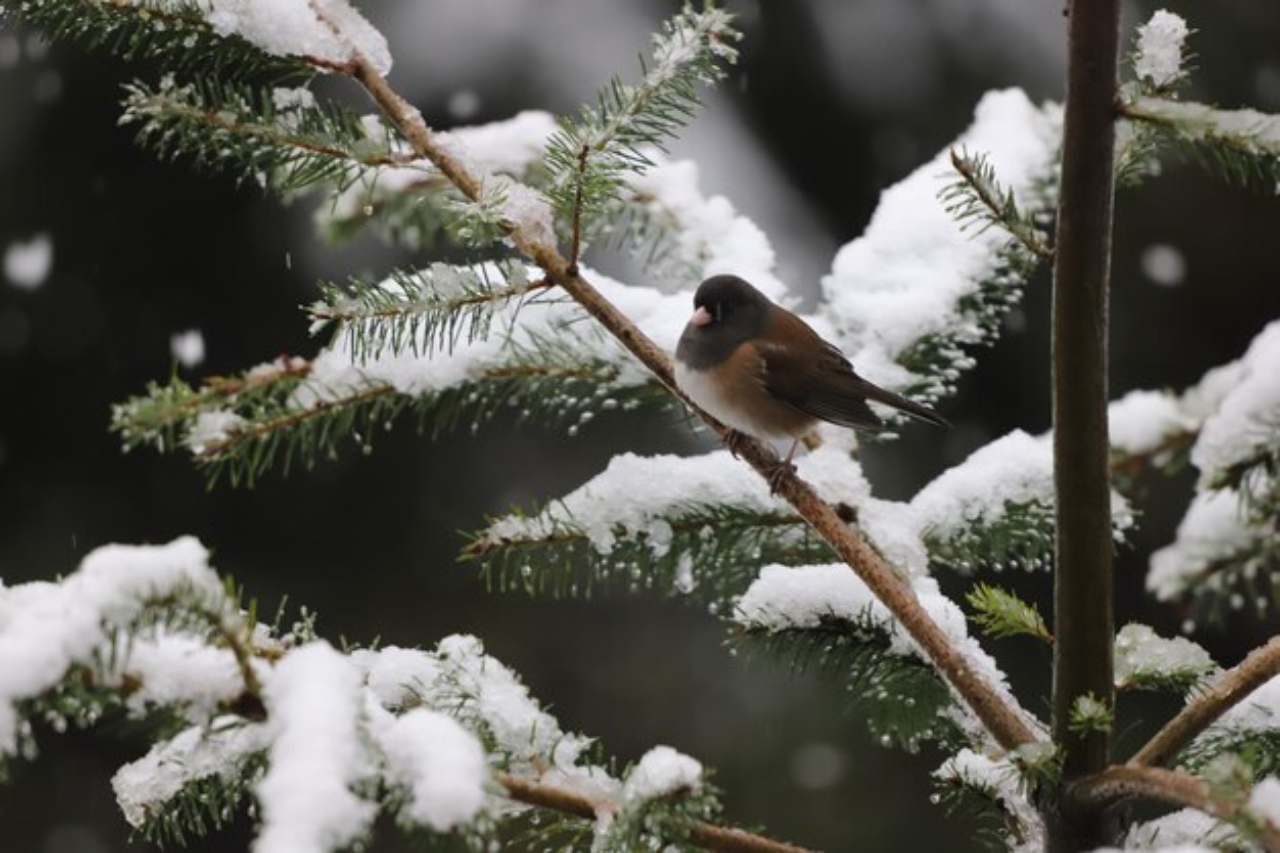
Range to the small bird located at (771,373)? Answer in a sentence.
Seen from the camera, the small bird located at (771,373) lies at a depth of 1.040 meters.

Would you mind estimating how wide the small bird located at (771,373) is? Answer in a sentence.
A grasp on the small bird located at (771,373) requires a jaw opening of about 0.072 meters.

